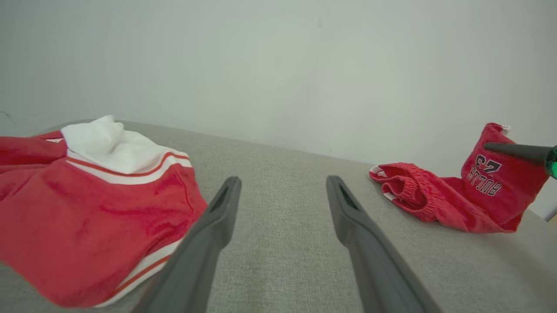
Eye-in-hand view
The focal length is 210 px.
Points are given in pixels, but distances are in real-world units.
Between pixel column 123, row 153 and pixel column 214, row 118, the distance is 458 mm.
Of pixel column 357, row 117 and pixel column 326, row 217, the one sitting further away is pixel column 357, row 117.
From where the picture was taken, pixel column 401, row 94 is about 643 mm away.
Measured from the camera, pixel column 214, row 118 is 635 mm away.
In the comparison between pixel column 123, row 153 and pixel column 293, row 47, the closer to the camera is pixel column 123, row 153.
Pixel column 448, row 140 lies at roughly 738 mm from the camera.
